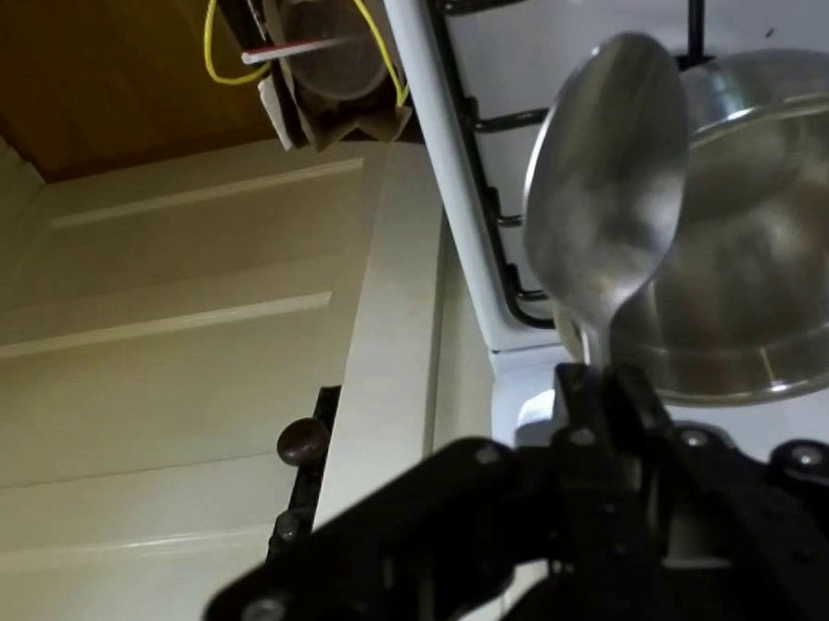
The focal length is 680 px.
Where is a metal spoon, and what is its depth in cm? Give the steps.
Location: (604, 183)
Edge pixels: (527, 176), (678, 216)
Size in the image = sqrt((678 - 527)^2 + (216 - 176)^2) = 156 px
Physical size ≈ 3.9 cm
Depth = focal length * physical size / size in the image = 680 * 3.9 / 156 = 17.0 cm
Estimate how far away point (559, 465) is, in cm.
11.8
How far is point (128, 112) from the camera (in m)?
1.328
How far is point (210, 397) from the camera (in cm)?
87.7
